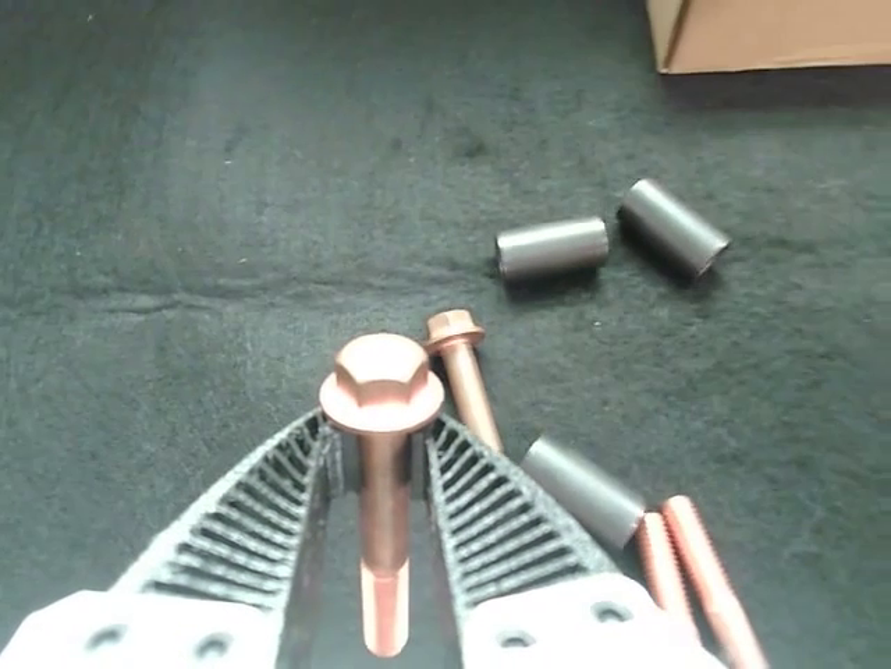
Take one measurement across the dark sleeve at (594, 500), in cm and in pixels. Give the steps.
Physical size: about 3.5 cm
Edges: (527, 452), (635, 529)
Size in pixels = sqrt((635 - 527)^2 + (529 - 452)^2) = 133 px
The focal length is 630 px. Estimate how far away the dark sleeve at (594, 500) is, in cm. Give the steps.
Distance from the camera = focal length * physical size / size in pixels = 630 * 3.5 / 133 = 16.6 cm
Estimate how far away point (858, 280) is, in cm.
21.3
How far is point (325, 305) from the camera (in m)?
0.220
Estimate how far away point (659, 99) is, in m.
0.251
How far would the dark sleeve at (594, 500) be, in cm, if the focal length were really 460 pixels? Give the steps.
Distance from the camera = focal length * physical size / size in pixels = 460 * 3.5 / 133 = 12.1 cm
